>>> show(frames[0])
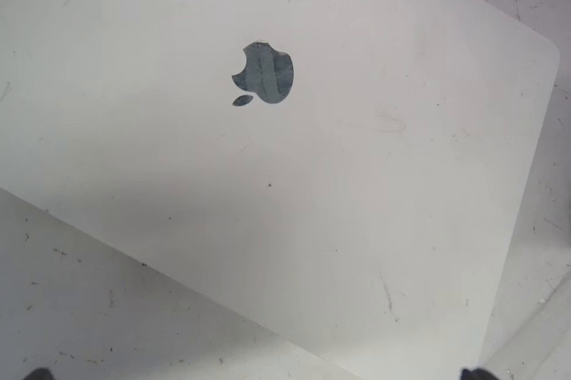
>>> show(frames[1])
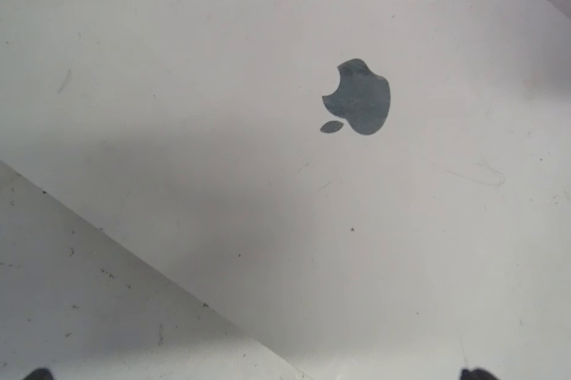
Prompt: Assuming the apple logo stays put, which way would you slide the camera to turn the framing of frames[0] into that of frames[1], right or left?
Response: left

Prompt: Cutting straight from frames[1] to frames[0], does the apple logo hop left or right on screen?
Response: left

